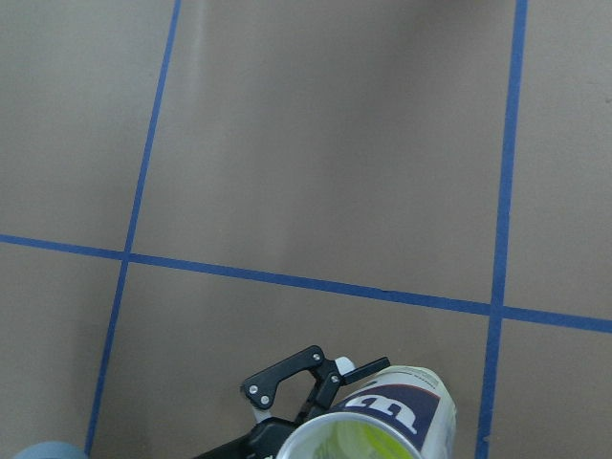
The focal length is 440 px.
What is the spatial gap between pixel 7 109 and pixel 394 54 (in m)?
0.55

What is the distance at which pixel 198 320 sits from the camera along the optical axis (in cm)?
47.0

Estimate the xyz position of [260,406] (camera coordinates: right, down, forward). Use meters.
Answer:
(-0.031, 0.123, 0.304)

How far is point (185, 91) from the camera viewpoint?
0.53m

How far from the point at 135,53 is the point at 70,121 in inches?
5.00

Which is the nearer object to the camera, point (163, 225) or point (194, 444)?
point (194, 444)

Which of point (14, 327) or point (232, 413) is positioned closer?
point (232, 413)

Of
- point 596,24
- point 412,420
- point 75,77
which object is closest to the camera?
point 412,420

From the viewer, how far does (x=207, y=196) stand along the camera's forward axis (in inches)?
19.34

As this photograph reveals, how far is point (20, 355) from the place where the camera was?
547 millimetres

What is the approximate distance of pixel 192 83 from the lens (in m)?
0.52

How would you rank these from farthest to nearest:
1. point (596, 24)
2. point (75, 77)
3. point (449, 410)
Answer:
point (75, 77) → point (596, 24) → point (449, 410)

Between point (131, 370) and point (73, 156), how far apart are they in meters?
0.29

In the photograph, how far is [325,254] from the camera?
433 millimetres

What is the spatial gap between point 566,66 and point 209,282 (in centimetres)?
39.7

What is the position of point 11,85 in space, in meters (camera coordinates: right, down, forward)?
(-0.426, -0.206, 0.636)

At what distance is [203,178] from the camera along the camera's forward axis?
49.7 cm

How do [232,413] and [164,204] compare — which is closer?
[232,413]

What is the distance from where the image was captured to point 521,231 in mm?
377

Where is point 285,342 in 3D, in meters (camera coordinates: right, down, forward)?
(-0.020, 0.113, 0.432)

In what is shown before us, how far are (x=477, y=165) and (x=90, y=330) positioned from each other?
1.508ft

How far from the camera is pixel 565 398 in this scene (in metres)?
0.35

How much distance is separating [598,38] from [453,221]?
200 millimetres
